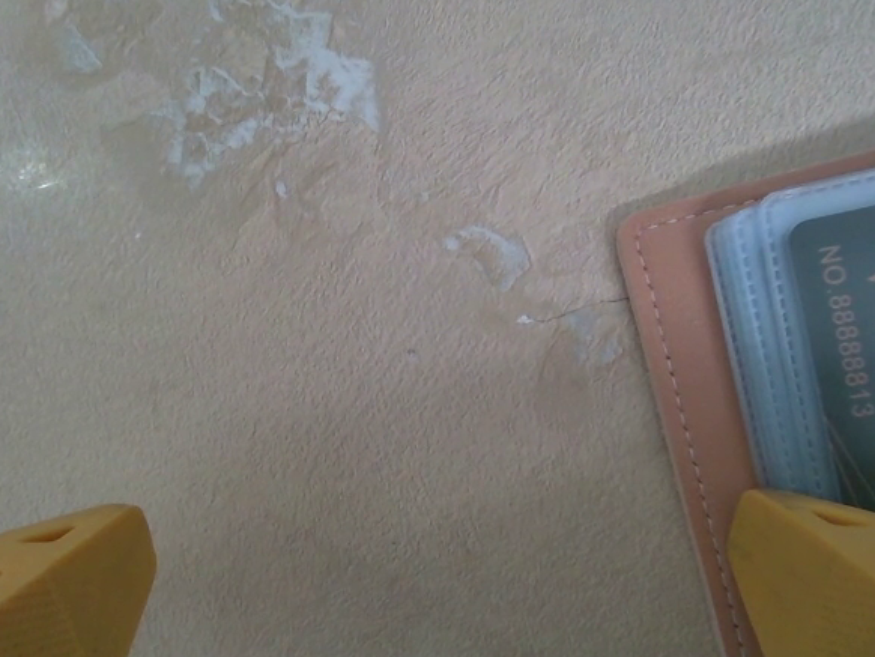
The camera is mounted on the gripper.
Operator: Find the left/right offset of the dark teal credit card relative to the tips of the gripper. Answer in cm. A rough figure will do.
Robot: 6 right
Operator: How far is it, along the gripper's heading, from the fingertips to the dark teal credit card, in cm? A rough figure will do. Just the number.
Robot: 1
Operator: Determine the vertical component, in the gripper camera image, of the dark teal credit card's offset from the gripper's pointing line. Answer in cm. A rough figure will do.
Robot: 4 up
